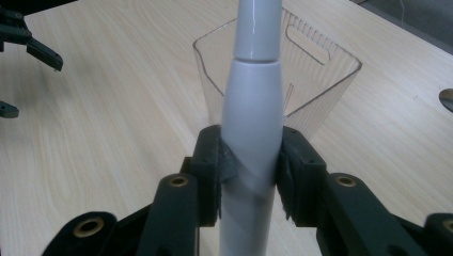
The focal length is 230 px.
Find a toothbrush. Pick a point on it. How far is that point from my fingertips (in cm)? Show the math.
Where the fingertips would meet: pixel (244, 141), depth ≈ 11.2 cm
Toothbrush: pixel (252, 115), depth ≈ 8.1 cm
Ahead = object depth - fingertip depth = 8.1 - 11.2 = -3.1 cm
Right of the fingertips ≈ 0.0 cm
Down from the fingertips ≈ -1.1 cm
Total distance = sqrt(ahead^2 + right^2 + down^2) = sqrt((-3.1)^2 + 0.0^2 + (-1.1)^2) = 3.3 cm
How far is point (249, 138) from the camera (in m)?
0.084
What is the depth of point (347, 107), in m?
0.294
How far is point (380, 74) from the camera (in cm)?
32.5
